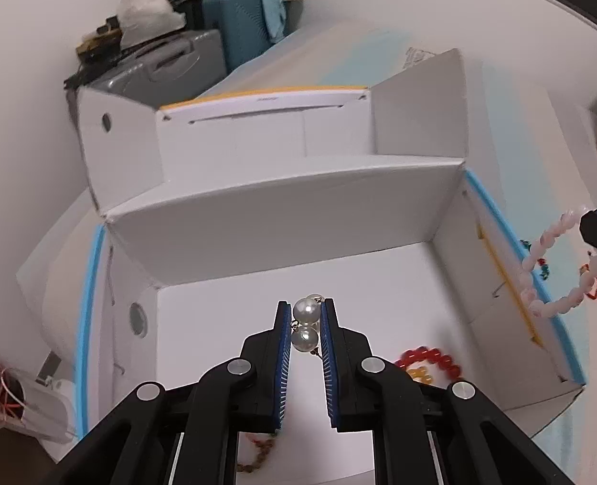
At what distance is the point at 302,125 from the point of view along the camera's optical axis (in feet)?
1.408

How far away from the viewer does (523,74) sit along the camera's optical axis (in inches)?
30.21

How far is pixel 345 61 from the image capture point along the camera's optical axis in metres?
0.756

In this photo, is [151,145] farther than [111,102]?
Yes

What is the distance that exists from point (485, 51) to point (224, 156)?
1101mm

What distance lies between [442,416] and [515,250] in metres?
0.194

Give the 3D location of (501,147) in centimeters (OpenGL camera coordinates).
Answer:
(43.5, 20.4, -50.0)

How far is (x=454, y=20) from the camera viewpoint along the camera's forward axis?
762 mm

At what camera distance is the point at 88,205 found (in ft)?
1.359

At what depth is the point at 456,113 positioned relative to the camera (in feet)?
0.795

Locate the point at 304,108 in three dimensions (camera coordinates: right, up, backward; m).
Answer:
(0.009, 0.206, -0.421)

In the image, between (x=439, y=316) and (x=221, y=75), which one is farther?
(x=221, y=75)

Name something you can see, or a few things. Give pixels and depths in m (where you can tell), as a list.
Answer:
- open white box (286, 233): 0.274 m
- red bead bracelet (430, 358)

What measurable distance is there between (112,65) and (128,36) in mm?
97

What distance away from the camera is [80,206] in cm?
42.2

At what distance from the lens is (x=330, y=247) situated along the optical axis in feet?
1.001

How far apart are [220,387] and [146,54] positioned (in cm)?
80.6

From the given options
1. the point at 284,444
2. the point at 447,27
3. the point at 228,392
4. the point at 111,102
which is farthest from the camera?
the point at 447,27
